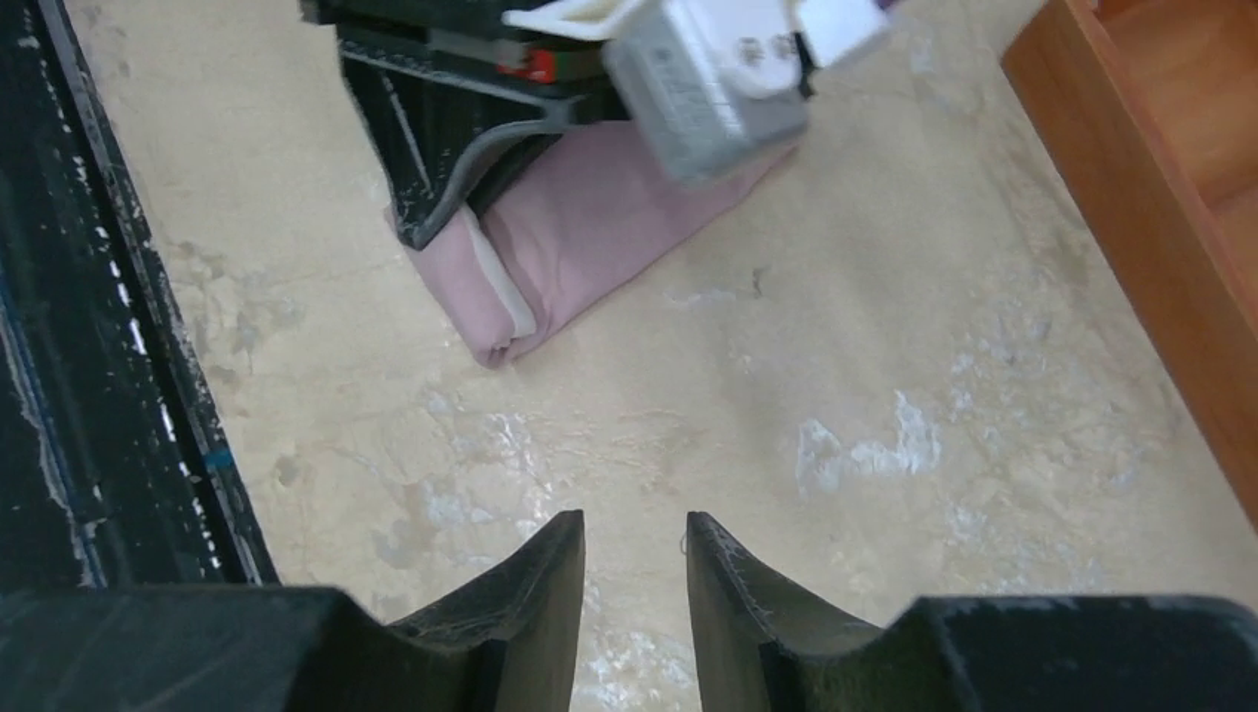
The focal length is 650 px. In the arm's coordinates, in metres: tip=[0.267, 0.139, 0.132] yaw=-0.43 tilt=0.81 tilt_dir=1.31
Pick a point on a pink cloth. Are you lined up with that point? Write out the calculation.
Pink cloth: pixel (591, 215)
Going straight down, the gripper lands at: (684, 468)
Offset right in the picture ≈ -0.040 m
Offset up in the picture ≈ 0.109 m
Picture right, in the arm's axes = (cos(yaw), sin(yaw)) = (cos(-0.43), sin(-0.43)) = (0.909, -0.417)
Picture up, in the arm's axes = (-sin(yaw), cos(yaw)) = (0.417, 0.909)
Move = offset right × picture right + offset up × picture up = -0.040 × (0.909, -0.417) + 0.109 × (0.417, 0.909) = (0.009, 0.116) m
Goal = tip + move = (0.267, 0.139) + (0.009, 0.116) = (0.276, 0.255) m
Distance to move = √(0.009² + 0.116²) = 0.116 m
Lined up (within 0.02 m)? 0.116 ≥ 0.02, so no
